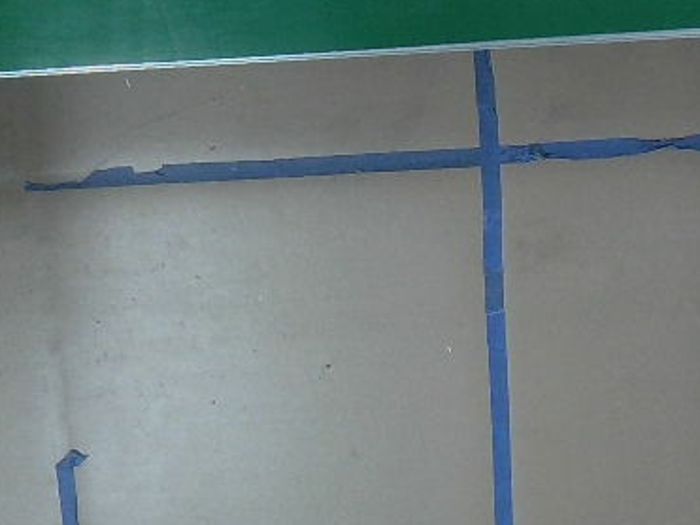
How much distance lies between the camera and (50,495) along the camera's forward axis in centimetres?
51.3

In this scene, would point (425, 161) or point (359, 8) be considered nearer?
point (359, 8)

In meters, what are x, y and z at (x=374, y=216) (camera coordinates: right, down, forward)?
(0.013, -0.025, 0.470)

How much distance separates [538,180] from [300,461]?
0.20 meters

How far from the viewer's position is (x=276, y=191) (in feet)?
1.55

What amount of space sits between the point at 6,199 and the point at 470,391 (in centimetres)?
27.2

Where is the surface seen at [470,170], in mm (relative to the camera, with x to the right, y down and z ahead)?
(64, -49, 461)

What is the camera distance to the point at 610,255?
1.506 ft

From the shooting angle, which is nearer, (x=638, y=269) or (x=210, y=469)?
(x=638, y=269)

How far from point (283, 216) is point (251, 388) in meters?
0.10

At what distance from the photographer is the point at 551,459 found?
1.569 ft

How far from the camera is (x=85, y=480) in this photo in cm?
50.9

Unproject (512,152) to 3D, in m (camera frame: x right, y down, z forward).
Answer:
(0.086, -0.058, 0.457)

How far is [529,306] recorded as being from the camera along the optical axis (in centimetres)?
46.8

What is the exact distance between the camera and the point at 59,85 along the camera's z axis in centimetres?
47.8

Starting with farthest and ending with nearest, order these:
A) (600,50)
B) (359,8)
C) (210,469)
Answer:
(210,469), (600,50), (359,8)

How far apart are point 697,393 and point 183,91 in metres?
0.32

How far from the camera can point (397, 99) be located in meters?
0.46

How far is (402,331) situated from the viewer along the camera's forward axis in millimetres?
477

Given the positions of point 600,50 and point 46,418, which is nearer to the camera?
point 600,50

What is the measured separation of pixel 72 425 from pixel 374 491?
0.17 m

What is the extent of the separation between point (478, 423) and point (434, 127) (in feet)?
0.54

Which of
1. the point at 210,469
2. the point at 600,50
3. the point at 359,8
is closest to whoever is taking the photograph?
the point at 359,8
